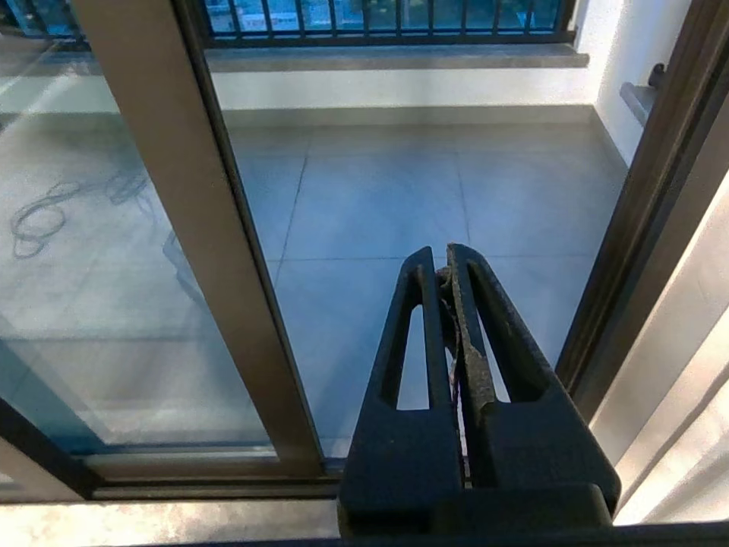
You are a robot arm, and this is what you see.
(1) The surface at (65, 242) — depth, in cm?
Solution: 65.4 cm
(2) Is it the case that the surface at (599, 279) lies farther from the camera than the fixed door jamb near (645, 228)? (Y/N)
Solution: Y
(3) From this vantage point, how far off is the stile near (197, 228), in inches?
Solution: 23.5 in
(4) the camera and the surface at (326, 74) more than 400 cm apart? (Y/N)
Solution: N
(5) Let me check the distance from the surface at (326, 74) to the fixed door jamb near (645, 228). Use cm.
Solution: 166.3 cm
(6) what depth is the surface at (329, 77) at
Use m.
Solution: 1.966 m
